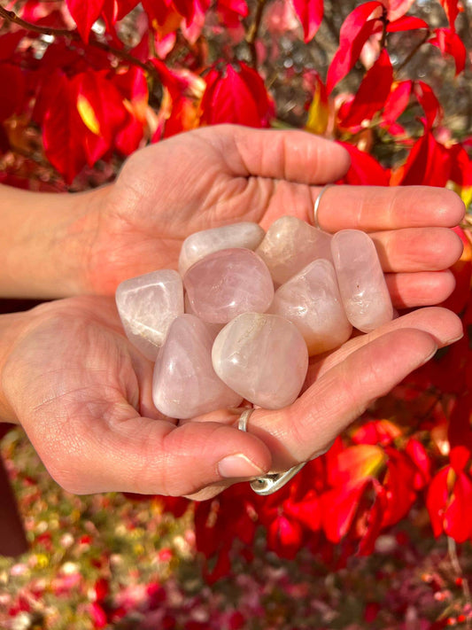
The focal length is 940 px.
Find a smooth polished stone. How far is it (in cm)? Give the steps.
Location: (189, 373)
Edges: (181, 315), (195, 415)
Size in the image = sqrt((195 - 181)^2 + (415 - 315)^2) = 101 px
Actual size: about 4.4 cm
Depth = focal length * actual size / size in the image = 940 * 4.4 / 101 = 41.0 cm
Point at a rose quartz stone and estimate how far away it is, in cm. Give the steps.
Location: (360, 280)
Edges: (346, 229), (375, 328)
Size in the image = sqrt((375 - 346)^2 + (328 - 229)^2) = 103 px
Actual size: about 4.7 cm
Depth = focal length * actual size / size in the image = 940 * 4.7 / 103 = 42.9 cm
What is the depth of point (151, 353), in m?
0.444
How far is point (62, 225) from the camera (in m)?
0.534
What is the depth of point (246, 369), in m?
0.404
